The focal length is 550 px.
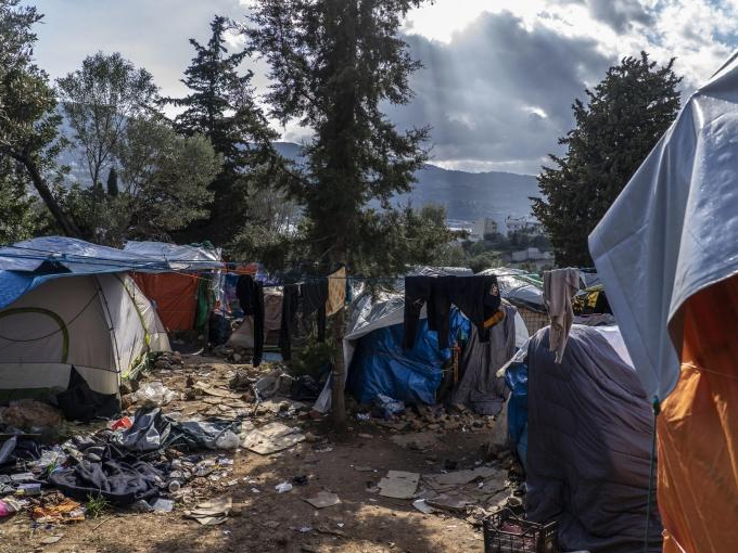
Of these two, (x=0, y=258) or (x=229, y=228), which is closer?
(x=0, y=258)

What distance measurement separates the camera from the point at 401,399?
10.1m

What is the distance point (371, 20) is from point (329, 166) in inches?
90.9

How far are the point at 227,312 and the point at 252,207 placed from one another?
1377cm

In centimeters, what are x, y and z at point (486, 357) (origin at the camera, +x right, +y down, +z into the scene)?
(228, 156, 1058)

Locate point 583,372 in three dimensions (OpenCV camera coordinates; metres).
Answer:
(2.17, 0.97, 5.55)

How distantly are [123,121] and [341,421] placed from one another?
14564 mm

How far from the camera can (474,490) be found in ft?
22.5

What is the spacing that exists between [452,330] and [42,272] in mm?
6962

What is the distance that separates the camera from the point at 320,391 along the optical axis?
10579mm

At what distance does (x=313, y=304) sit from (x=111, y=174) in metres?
16.3

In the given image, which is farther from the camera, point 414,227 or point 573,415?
point 414,227

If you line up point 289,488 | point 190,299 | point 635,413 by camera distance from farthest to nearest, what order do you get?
point 190,299
point 289,488
point 635,413

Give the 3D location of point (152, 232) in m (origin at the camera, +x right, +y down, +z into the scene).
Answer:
(-8.40, -1.70, 21.28)

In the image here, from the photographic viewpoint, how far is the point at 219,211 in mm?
25712

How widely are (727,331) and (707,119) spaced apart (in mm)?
985

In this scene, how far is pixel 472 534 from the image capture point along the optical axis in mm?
5706

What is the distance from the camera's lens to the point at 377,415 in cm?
973

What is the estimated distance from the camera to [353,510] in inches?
251

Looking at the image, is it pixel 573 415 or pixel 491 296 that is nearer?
pixel 573 415

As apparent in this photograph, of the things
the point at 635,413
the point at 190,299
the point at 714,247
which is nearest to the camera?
the point at 714,247

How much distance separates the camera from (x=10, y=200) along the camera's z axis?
15934mm

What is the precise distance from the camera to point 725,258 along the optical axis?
191 cm
